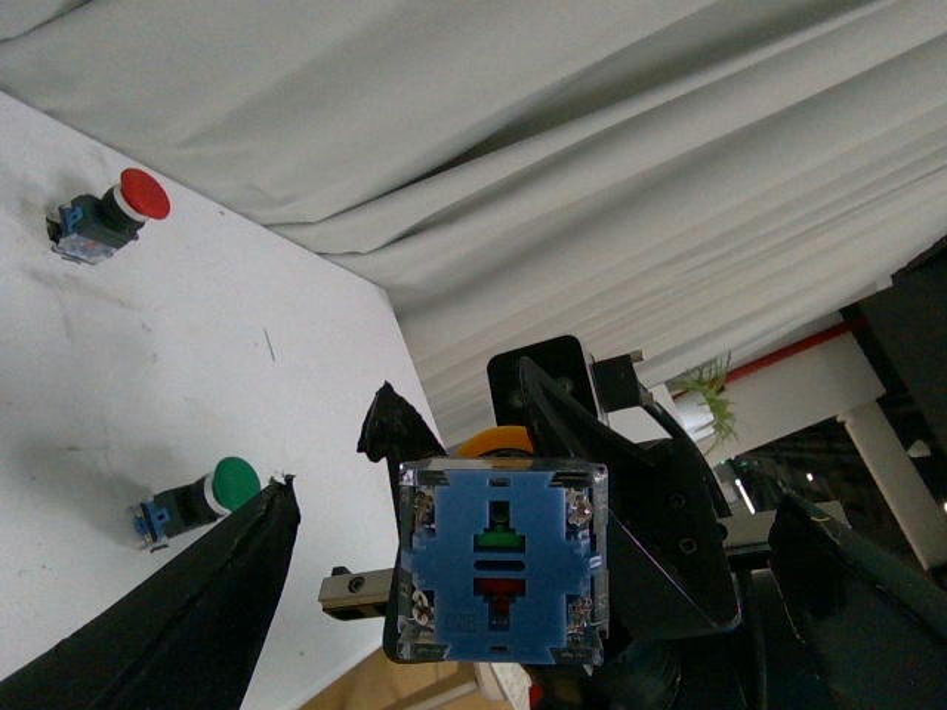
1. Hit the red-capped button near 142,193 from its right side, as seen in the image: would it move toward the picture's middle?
No
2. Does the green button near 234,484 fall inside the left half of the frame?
Yes
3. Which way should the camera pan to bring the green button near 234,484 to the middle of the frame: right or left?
Left
